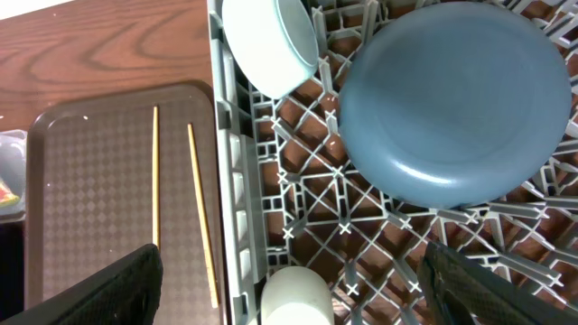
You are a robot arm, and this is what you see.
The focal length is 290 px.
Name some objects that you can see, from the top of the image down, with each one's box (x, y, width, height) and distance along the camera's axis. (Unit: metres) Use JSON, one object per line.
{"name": "metal dish rack", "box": [209, 0, 369, 324], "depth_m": 0.355}
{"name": "white bowl", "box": [222, 0, 97, 98], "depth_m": 0.256}
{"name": "blue plate", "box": [340, 3, 231, 206], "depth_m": 0.243}
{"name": "brown tray", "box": [25, 85, 203, 239], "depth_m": 0.420}
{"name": "wooden chopstick", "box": [188, 124, 31, 184], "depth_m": 0.383}
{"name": "white cup", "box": [261, 266, 73, 59], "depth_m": 0.246}

